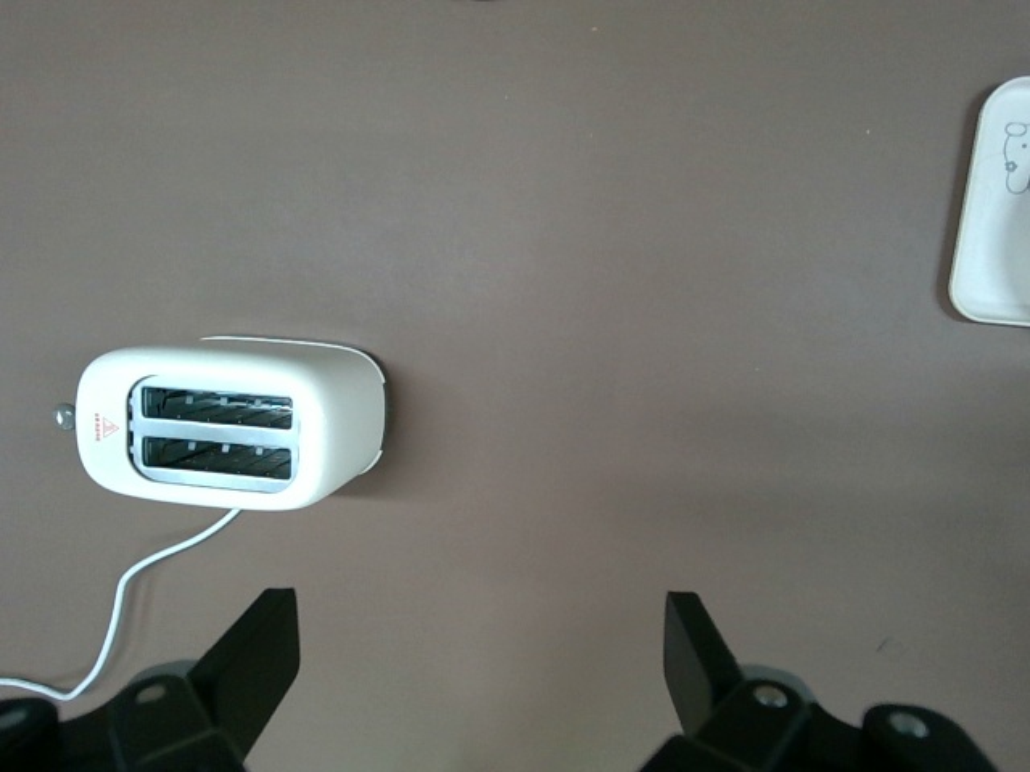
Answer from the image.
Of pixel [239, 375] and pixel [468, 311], pixel [239, 375] is higher.
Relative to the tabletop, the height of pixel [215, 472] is 13.8 centimeters.
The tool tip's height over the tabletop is 47.9 centimeters.
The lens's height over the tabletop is 63.3 centimeters.
